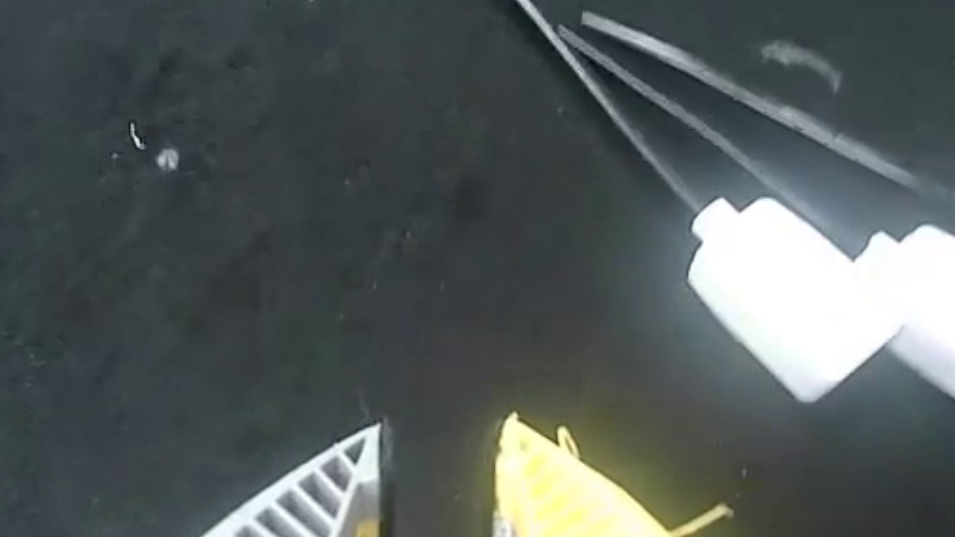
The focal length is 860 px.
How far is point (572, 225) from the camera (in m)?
0.237
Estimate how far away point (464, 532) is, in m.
0.208
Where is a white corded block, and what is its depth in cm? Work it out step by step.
Location: (787, 294)
Opposite edges: (704, 210), (860, 365)
Size in pixels = sqrt((860 - 704)^2 + (365 - 210)^2) = 220 px
Physical size: about 5.4 cm
Depth = focal length * physical size / size in pixels = 860 * 5.4 / 220 = 21.1 cm
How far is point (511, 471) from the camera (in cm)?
13.1
